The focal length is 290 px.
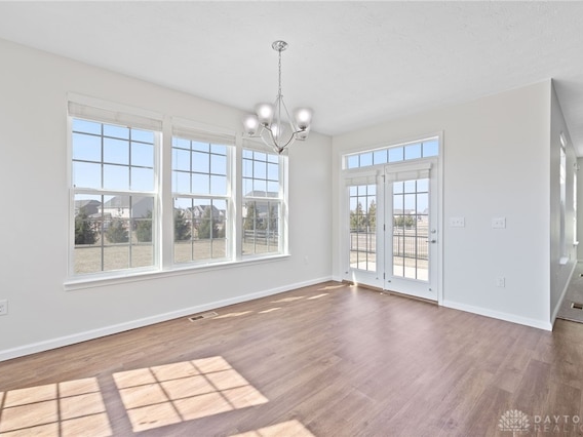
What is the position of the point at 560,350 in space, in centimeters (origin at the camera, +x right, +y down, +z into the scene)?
(251, 123, 277)

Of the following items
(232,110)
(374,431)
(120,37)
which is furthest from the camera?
(232,110)

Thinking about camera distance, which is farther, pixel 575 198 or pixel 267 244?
pixel 575 198

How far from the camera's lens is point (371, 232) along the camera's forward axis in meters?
5.08

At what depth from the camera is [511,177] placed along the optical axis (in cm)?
354

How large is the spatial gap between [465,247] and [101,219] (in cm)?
447

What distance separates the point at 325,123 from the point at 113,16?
3.25 metres

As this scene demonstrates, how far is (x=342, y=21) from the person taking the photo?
7.49 ft

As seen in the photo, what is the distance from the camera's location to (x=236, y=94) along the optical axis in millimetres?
3645

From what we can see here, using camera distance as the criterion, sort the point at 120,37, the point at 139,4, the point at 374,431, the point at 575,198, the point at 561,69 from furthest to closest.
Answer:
the point at 575,198, the point at 561,69, the point at 120,37, the point at 139,4, the point at 374,431

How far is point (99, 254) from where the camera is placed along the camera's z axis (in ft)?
10.0

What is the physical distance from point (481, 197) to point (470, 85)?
1.38 m

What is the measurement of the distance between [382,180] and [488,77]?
1.98m

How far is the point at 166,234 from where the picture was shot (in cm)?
346

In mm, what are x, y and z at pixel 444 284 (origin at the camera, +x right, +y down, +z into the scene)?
(2132, 922, 4080)

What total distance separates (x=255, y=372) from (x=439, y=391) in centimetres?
138

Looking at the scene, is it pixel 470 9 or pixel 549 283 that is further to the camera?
pixel 549 283

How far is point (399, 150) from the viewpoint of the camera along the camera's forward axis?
4.69 metres

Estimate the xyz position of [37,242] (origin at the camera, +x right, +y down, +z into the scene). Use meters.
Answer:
(-2.36, 0.22, 2.63)

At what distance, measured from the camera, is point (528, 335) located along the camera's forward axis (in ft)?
10.2

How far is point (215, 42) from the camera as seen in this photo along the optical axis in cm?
254

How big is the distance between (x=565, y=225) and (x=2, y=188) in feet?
23.5

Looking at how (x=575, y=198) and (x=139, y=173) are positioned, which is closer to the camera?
(x=139, y=173)
